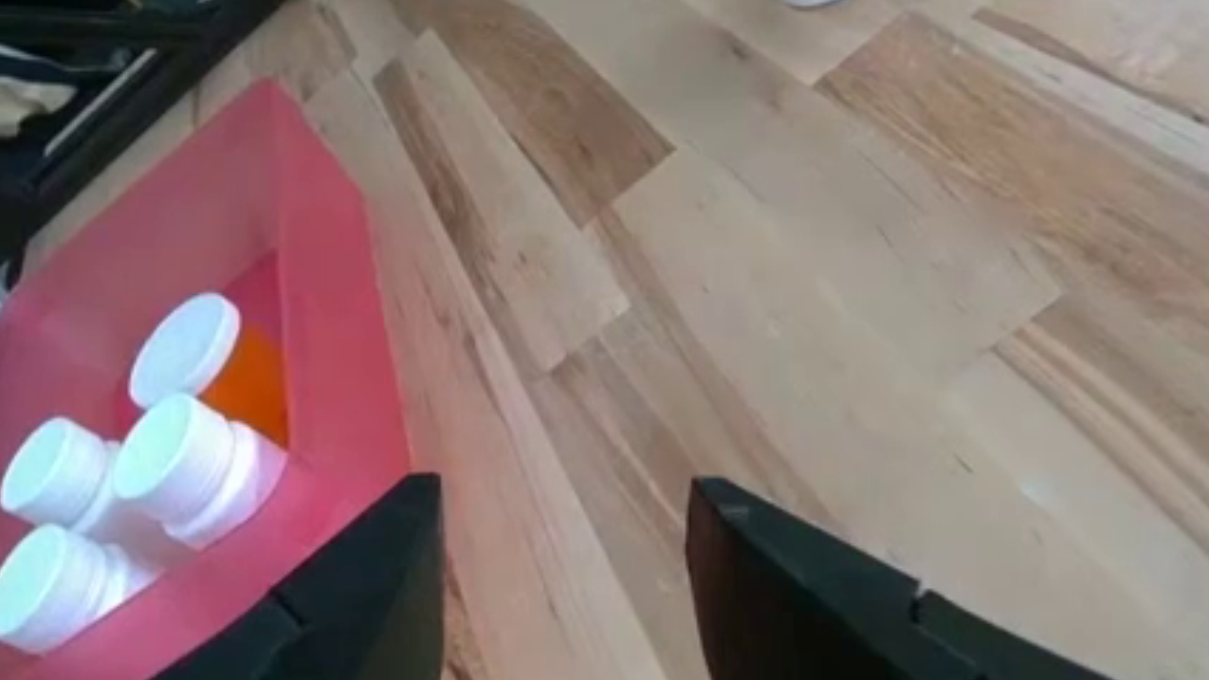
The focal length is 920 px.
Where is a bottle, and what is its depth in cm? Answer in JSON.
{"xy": [200, 465], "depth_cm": 27.0}
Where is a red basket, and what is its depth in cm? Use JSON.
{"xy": [237, 223], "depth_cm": 45.3}
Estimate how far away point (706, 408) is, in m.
0.256
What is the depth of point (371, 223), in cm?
42.7
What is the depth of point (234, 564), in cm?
24.6
